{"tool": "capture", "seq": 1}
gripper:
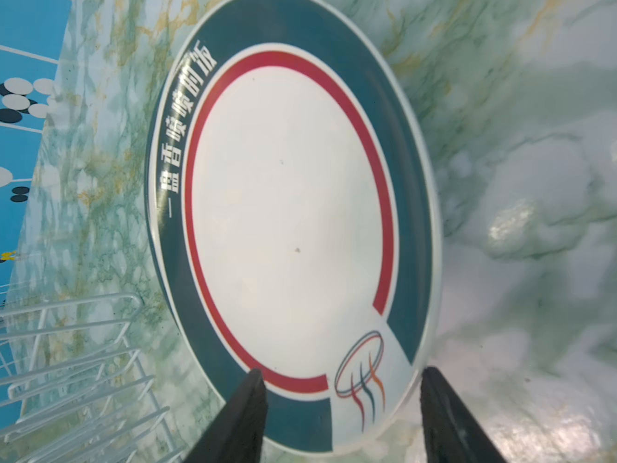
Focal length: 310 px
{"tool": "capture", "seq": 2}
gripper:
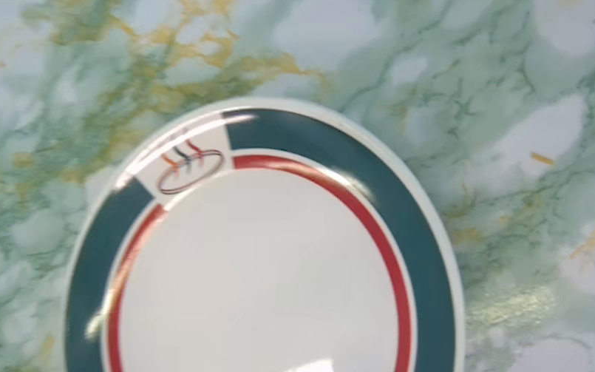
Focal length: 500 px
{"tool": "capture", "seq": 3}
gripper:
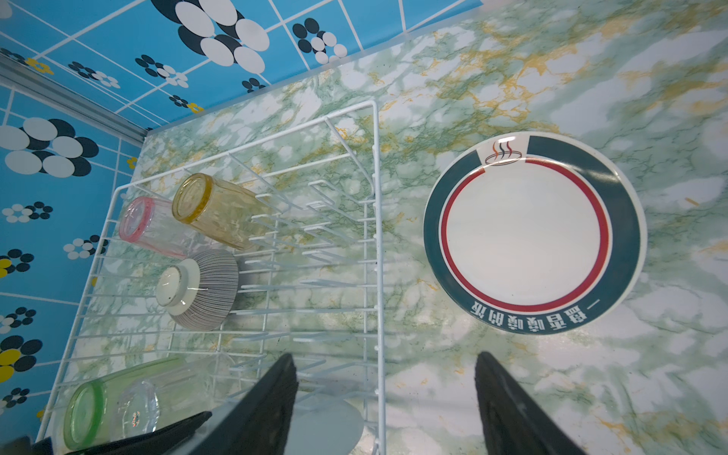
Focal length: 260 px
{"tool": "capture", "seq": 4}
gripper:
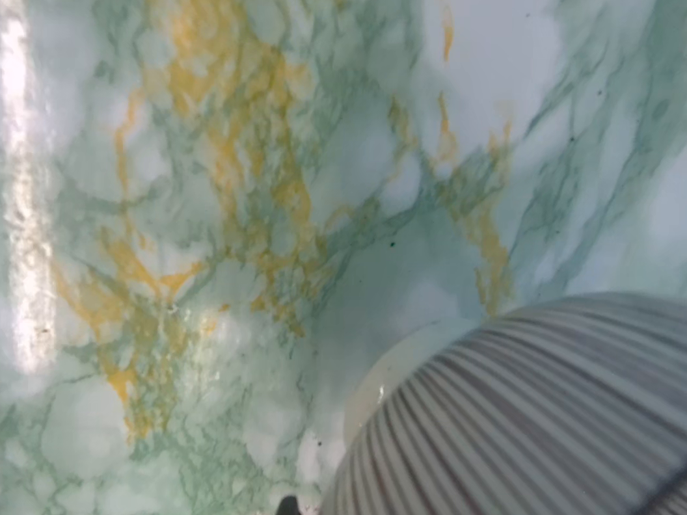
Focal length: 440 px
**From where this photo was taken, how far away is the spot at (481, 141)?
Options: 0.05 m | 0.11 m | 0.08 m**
0.11 m

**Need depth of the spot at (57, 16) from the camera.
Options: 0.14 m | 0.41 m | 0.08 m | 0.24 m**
0.08 m

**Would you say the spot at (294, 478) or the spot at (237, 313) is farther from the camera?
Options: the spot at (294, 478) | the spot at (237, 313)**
the spot at (294, 478)

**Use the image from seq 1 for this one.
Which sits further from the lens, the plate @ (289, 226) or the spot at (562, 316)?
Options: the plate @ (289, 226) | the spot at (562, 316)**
the plate @ (289, 226)

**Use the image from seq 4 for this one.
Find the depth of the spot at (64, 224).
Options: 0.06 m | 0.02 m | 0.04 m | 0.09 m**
0.09 m

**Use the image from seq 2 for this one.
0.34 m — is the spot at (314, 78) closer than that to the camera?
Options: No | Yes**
Yes

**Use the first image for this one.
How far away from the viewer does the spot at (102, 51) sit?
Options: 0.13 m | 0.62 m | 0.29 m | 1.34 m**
0.29 m

